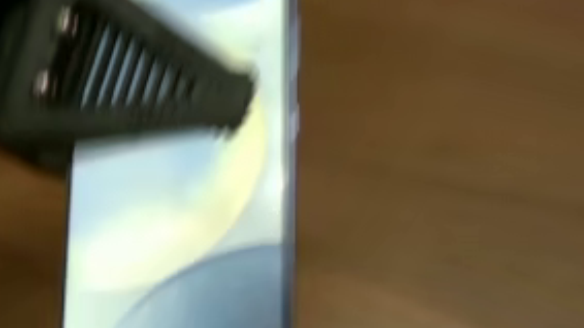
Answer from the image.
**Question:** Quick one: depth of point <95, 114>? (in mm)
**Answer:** 196 millimetres

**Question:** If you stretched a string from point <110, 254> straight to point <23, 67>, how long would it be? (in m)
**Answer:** 0.063 metres

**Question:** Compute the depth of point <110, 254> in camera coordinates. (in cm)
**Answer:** 19.3 centimetres

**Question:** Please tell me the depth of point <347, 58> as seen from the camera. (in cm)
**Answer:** 52.8 centimetres

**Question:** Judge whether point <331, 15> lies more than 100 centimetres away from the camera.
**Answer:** no

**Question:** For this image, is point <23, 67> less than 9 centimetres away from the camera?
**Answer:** no

